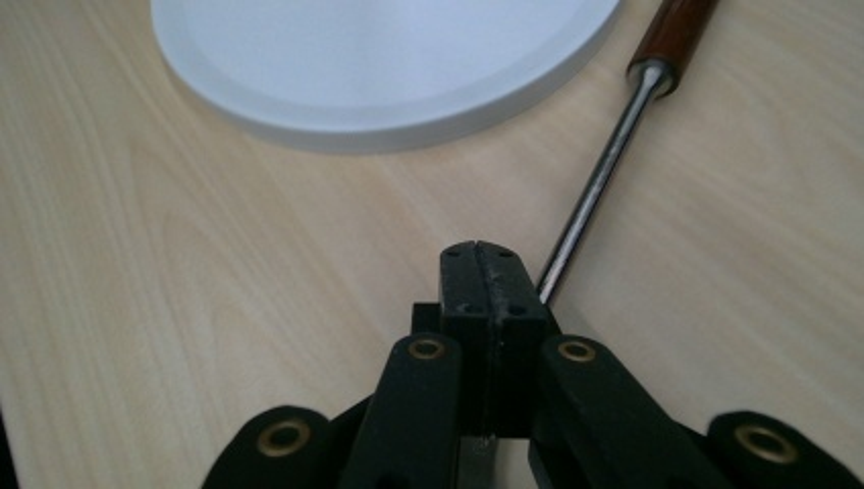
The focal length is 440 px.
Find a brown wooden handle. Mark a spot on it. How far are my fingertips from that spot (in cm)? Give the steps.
Where the fingertips would meet: at (466, 270), depth ≈ 11.2 cm
Brown wooden handle: at (671, 47), depth ≈ 14.6 cm
Ahead = object depth − fingertip depth = 14.6 − 11.2 = 3.4 cm
Right of the fingertips ≈ 7.1 cm
Down from the fingertips ≈ -7.2 cm
Straight-line distance = √(ahead² + right² + down²) = √(3.4² + 7.1² + (-7.2)²) = 10.7 cm
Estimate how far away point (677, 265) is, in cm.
13.1
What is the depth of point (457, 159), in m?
0.15
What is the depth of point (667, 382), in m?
0.12
